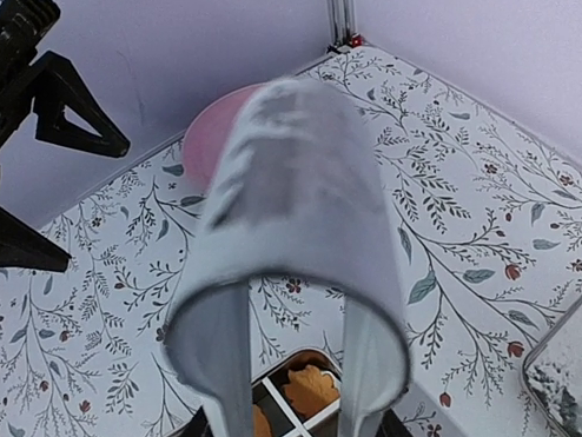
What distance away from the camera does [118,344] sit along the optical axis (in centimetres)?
34.1

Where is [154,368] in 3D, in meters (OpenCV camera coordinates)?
(-0.119, 0.132, 0.324)

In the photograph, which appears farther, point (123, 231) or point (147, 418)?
point (123, 231)

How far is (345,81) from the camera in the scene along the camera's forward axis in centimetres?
52.8

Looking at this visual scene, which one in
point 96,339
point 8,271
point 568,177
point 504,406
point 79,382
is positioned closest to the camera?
point 504,406

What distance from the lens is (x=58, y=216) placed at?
0.479m

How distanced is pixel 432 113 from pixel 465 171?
0.333 ft

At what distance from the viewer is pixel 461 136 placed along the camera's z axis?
0.436 meters

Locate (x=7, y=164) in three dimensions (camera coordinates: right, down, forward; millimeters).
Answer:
(-364, -68, 424)

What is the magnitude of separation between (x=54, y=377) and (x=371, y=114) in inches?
18.18

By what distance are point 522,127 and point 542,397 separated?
1.084 ft

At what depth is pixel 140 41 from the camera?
44.5 cm

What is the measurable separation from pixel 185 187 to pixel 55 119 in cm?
22.6

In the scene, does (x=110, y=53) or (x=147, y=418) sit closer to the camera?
(x=147, y=418)

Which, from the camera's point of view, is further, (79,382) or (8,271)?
(8,271)

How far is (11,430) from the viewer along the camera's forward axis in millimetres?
292

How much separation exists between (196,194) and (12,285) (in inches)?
10.12

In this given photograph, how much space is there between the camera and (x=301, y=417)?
0.833 ft

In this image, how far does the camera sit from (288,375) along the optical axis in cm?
27.2

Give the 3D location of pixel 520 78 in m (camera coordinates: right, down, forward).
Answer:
(0.276, -0.167, 0.409)

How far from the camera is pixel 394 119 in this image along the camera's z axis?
46.9 centimetres

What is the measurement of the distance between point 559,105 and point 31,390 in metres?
0.649

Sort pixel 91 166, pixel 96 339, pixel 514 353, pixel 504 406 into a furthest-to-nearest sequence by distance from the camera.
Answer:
pixel 91 166 → pixel 96 339 → pixel 514 353 → pixel 504 406
